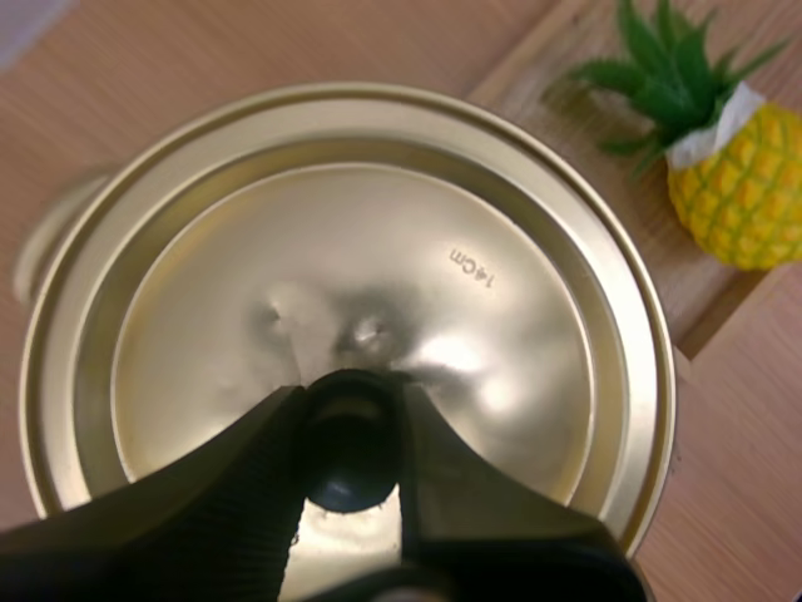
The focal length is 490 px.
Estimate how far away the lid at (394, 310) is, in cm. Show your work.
Actual size ≈ 16.4 cm
Edge pixels: (43, 288), (665, 328)
Size in pixels = √((665 - 43)² + (328 - 288)²) = 623 px
Distance = focal length · actual size / size in pixels = 490 · 16.4 / 623 = 12.9 cm
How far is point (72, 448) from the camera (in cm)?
12.8
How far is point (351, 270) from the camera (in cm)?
14.1
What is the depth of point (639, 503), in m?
0.136
